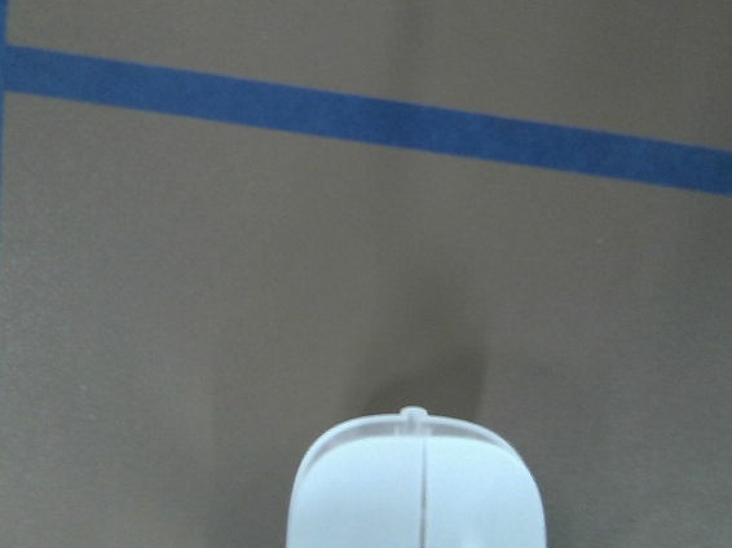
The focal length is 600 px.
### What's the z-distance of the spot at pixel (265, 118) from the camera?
~141mm

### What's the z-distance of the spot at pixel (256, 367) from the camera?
~152mm

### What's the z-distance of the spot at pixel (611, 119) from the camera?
~141mm

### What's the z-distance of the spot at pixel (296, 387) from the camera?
~152mm

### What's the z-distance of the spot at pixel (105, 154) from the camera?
~142mm

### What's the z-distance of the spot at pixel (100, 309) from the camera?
~149mm

